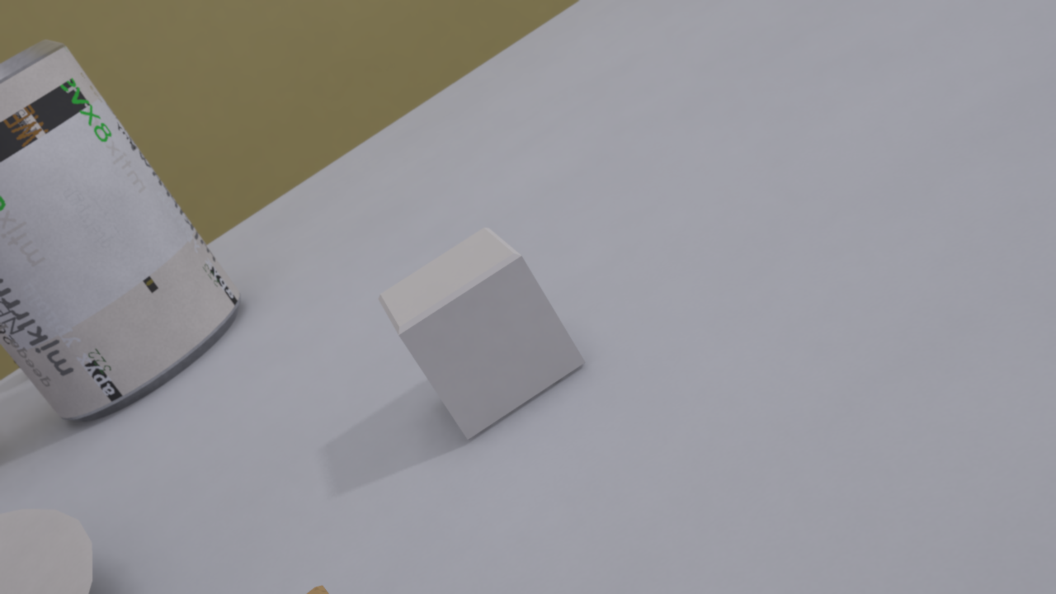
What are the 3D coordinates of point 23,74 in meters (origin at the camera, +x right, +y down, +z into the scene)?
(-0.154, -0.068, 0.364)

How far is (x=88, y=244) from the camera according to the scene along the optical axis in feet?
1.23

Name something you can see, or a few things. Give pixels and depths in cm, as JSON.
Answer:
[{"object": "cube", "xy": [481, 331], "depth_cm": 23.3}]

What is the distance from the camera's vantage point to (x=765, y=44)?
14.58 inches

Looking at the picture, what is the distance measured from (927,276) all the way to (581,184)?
0.508ft

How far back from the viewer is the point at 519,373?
0.24 metres

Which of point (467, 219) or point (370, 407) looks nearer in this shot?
point (370, 407)

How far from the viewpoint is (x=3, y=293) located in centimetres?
37.4

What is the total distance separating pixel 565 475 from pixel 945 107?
0.12 meters

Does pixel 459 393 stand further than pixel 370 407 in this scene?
No

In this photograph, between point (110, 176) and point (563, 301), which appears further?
point (110, 176)

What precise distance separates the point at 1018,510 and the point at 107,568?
0.695 feet

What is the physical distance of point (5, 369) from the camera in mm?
728

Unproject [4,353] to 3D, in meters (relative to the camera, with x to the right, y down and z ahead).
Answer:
(-0.318, 0.034, 0.727)

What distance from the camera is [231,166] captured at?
0.75 m

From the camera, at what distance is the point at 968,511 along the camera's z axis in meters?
0.15

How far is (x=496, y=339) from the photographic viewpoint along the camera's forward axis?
0.769 ft

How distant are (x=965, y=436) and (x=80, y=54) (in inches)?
25.97
